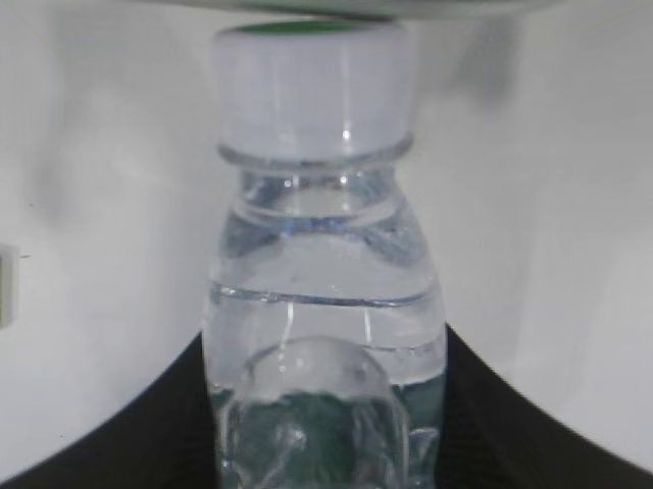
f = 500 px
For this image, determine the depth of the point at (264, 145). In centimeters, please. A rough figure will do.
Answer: 18 centimeters.
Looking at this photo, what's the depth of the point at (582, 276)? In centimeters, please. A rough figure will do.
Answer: 19 centimeters.
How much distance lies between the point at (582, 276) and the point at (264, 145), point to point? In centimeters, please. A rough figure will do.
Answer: 13 centimeters.
